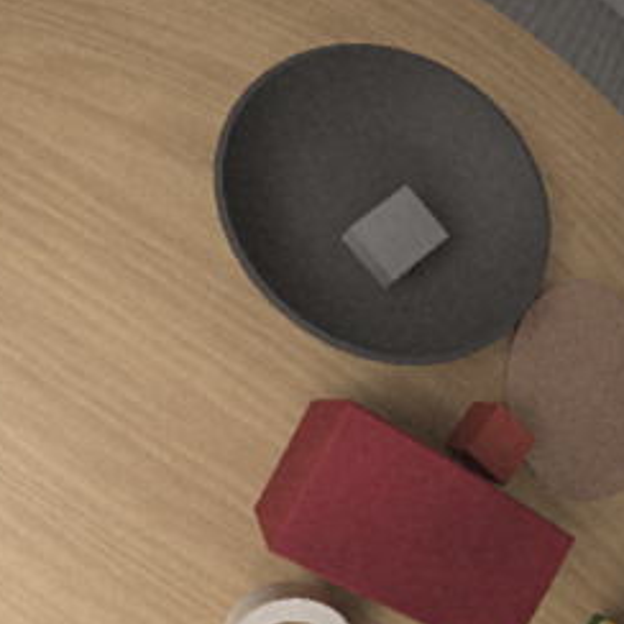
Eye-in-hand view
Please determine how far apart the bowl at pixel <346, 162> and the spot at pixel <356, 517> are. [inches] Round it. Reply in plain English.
A string stretched from the bowl at pixel <346, 162> to the spot at pixel <356, 517> would measure 5 inches.
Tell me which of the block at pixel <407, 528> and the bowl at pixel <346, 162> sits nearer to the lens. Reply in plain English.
Of the block at pixel <407, 528> and the bowl at pixel <346, 162>, the camera is closer to the block.
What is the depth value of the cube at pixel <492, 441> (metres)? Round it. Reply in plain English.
The cube at pixel <492, 441> sits 0.18 metres from the camera.
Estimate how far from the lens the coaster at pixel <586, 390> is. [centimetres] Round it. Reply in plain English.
From the viewpoint of this photo, the coaster at pixel <586, 390> is 21 centimetres away.
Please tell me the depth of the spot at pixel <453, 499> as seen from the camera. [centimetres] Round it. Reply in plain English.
In this image, the depth of the spot at pixel <453, 499> is roughly 14 centimetres.
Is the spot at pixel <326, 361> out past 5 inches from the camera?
Yes
